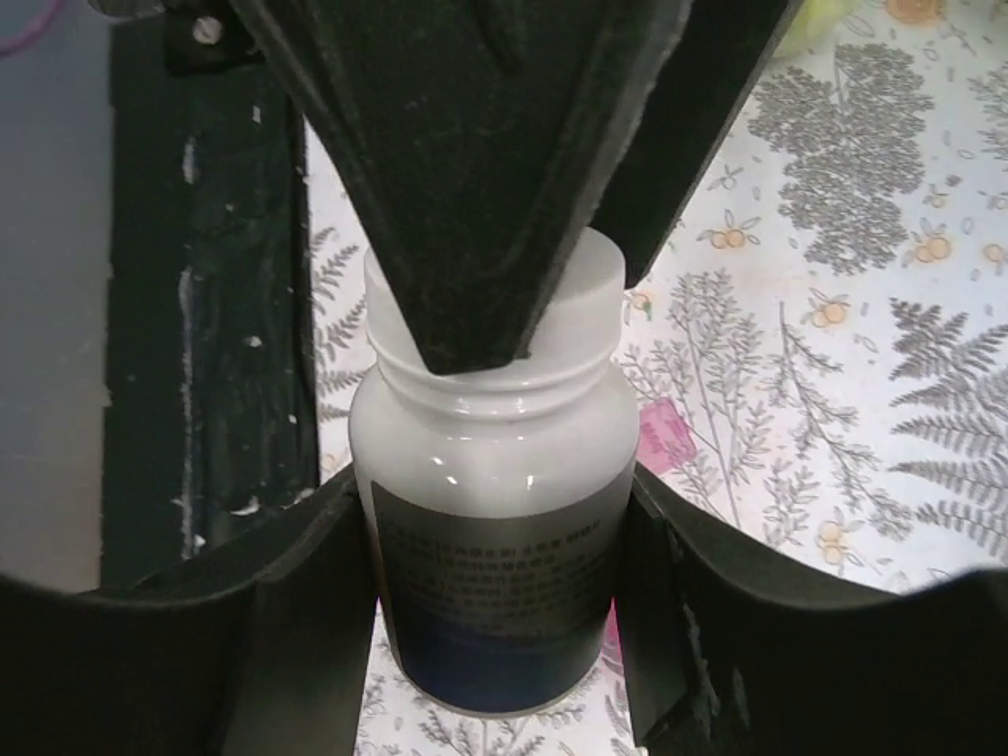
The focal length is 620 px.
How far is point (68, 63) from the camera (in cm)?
41.8
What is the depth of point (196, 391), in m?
0.349
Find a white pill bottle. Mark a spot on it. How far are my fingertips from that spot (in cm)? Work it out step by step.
Where the fingertips would meet: at (498, 464), depth ≈ 14.9 cm
White pill bottle: at (495, 473), depth ≈ 9.1 cm
Forward = object depth - fingertip depth = 9.1 - 14.9 = -5.8 cm
Right of the fingertips ≈ 0.0 cm
Down from the fingertips ≈ -0.6 cm
Straight-line distance = √(forward² + right² + down²) = √((-5.8)² + 0.0² + (-0.6)²) = 5.8 cm
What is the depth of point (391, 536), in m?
0.103
